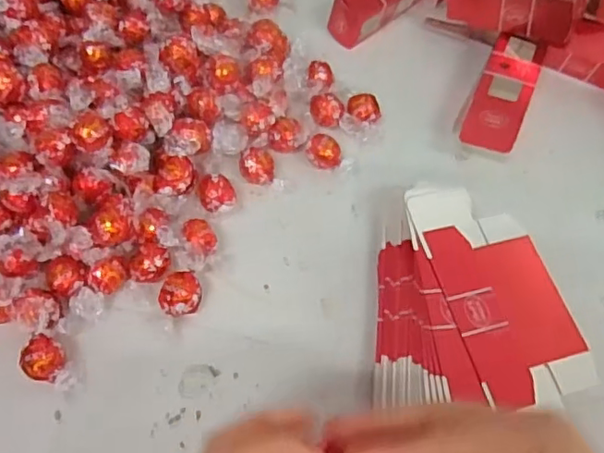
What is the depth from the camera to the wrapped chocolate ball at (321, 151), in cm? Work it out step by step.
Edges: (305, 151), (341, 151)
Physical size parallel to the image plane ≈ 3.1 cm
Apparent size = 341 - 305 = 36 px
Focal length ≈ 560 px
Distance from the camera = focal length · physical size / apparent size = 560 · 3.1 / 36 = 48.2 cm
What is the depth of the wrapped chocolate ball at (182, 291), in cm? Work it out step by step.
Edges: (179, 271), (179, 316)
Physical size parallel to the image plane ≈ 3.3 cm
Apparent size = 316 - 271 = 45 px
Distance from the camera = focal length · physical size / apparent size = 560 · 3.3 / 45 = 41.1 cm
